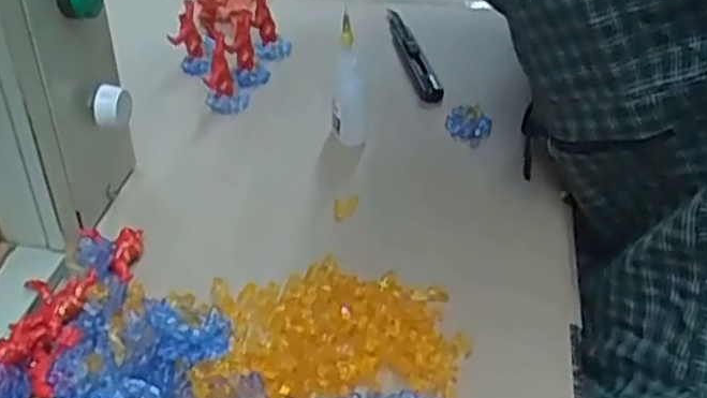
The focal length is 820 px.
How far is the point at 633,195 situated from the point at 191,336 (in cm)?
26.4

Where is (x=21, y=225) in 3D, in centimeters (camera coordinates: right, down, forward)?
(-18.7, 1.5, 46.1)

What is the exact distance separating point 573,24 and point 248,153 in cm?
27.7

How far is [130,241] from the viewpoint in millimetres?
473

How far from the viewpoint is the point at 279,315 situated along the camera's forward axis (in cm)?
43.7

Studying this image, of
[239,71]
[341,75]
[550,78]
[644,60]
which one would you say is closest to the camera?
[644,60]

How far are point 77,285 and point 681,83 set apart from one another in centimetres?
32.3

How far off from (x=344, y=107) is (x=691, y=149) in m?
0.23

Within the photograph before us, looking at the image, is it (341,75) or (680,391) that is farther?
(341,75)

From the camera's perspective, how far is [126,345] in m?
0.40

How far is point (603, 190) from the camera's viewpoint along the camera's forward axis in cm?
48.8

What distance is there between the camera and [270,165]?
608mm

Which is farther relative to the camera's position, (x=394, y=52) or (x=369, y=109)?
(x=394, y=52)

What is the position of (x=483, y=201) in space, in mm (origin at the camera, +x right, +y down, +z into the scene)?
(90, 1, 566)

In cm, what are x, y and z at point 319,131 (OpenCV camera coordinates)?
(-2.4, -4.8, 58.1)

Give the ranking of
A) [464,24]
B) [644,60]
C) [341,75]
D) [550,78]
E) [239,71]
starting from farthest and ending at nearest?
1. [464,24]
2. [239,71]
3. [341,75]
4. [550,78]
5. [644,60]

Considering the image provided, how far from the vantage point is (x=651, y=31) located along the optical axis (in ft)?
1.29

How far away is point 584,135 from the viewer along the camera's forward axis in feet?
1.49

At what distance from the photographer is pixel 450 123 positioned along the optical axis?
0.59 meters

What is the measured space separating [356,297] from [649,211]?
0.605 ft

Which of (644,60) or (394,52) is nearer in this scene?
(644,60)

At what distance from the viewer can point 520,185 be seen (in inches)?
21.67

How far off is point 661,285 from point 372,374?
170 mm
